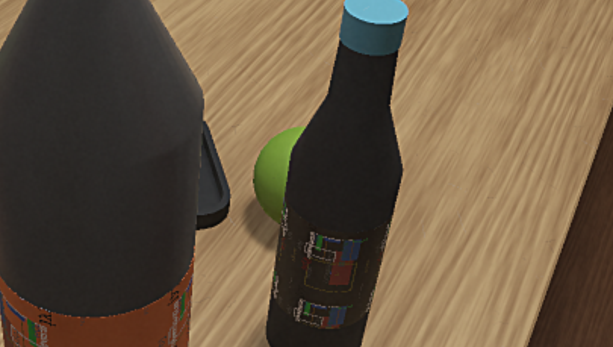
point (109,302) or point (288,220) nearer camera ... Point (109,302)
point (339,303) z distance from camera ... 20.7 inches
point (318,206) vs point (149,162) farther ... Point (318,206)
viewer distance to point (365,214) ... 19.1 inches
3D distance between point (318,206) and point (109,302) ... 5.8 inches
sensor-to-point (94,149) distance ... 12.7 inches
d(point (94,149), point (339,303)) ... 9.3 inches
